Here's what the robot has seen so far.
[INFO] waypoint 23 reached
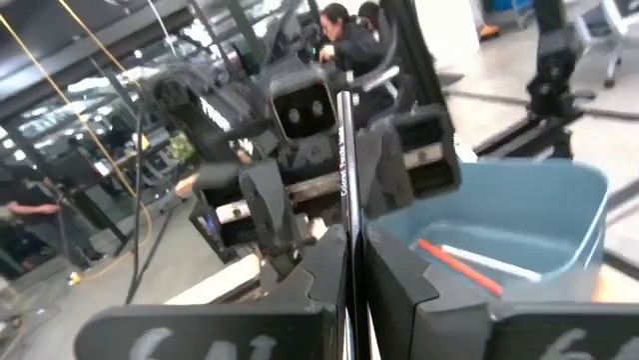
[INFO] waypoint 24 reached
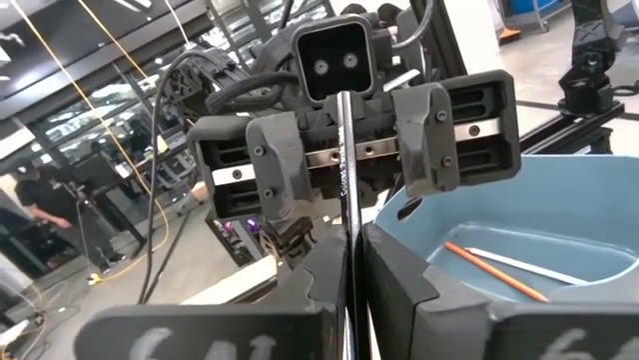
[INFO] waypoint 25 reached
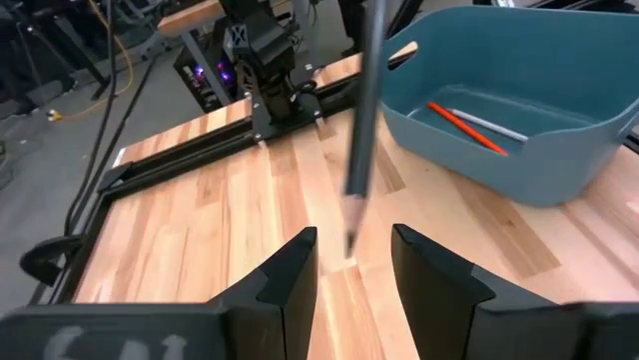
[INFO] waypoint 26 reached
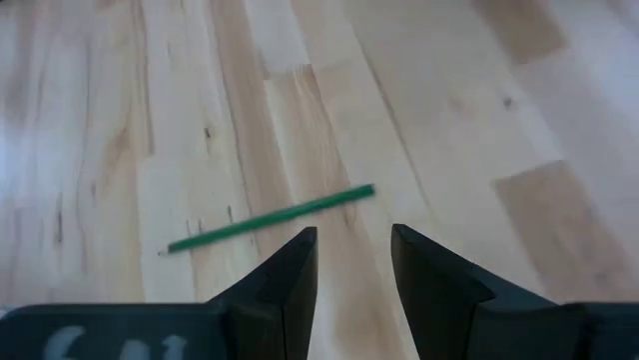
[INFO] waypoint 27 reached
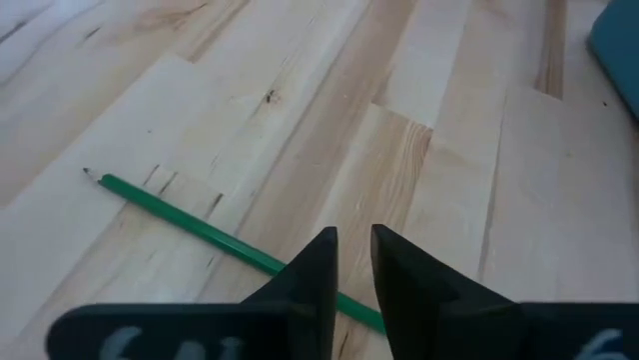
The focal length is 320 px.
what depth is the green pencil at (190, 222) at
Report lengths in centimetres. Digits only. 16
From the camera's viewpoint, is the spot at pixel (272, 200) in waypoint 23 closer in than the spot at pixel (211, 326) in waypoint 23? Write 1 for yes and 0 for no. 0
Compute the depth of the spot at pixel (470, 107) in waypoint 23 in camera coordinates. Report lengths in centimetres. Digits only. 311
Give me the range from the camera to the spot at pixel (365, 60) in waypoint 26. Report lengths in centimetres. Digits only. 26
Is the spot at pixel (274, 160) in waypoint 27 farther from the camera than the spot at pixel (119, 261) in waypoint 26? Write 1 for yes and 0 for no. 0
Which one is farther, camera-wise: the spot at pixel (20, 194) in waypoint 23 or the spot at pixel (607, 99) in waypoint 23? spot at pixel (20, 194) in waypoint 23
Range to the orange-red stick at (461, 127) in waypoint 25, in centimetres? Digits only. 44
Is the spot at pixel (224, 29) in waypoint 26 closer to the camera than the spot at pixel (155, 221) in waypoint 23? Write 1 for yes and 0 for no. 1
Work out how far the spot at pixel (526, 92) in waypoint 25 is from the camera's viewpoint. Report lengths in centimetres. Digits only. 43
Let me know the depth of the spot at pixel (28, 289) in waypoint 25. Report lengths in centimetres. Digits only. 190
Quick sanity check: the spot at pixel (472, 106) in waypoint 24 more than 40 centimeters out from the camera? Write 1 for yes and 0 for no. 0
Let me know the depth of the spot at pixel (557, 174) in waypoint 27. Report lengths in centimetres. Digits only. 21
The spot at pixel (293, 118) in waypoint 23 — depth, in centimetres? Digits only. 25
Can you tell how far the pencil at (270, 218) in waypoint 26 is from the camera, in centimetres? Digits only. 24
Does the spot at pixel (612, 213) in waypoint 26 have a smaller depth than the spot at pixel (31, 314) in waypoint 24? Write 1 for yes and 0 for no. 1
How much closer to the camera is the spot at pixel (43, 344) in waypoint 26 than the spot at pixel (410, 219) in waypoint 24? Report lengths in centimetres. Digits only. 45
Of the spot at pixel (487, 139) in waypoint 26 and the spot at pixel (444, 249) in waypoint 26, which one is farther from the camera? spot at pixel (487, 139) in waypoint 26
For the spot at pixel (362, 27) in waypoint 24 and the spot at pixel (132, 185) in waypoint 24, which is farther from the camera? spot at pixel (132, 185) in waypoint 24
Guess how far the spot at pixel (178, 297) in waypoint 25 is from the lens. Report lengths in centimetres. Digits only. 40
